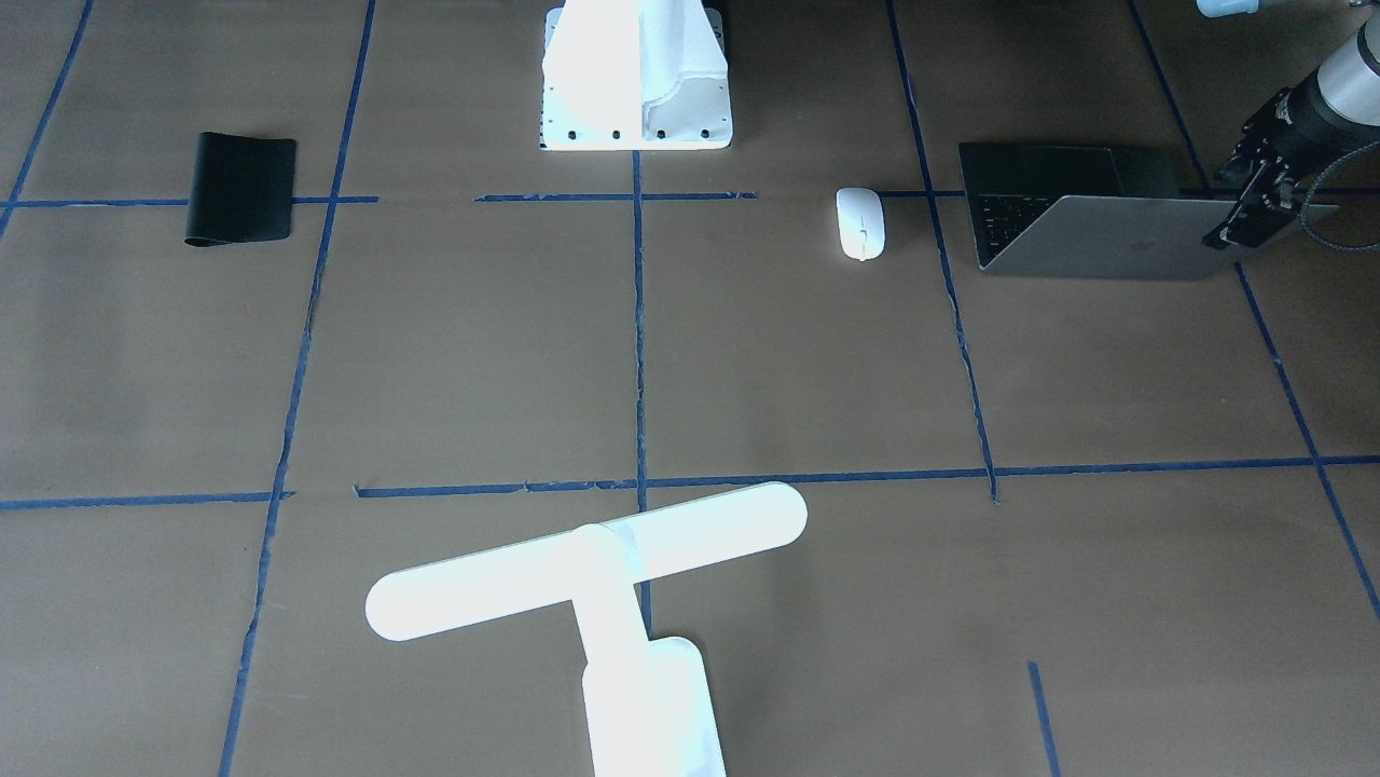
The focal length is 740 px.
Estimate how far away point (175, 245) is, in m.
0.93
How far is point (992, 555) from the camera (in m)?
0.82
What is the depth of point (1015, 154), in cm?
104.8
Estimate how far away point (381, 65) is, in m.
1.07
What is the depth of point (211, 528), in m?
0.79
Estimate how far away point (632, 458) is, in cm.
84.7
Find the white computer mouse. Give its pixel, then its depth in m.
(859, 210), 0.974 m
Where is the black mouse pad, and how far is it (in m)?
(242, 188), 0.969 m
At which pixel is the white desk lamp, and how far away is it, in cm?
(648, 706), 42.0 cm
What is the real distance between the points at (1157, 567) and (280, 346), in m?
1.03
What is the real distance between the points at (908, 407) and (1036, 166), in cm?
42.9
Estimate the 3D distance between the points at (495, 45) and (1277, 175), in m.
0.97
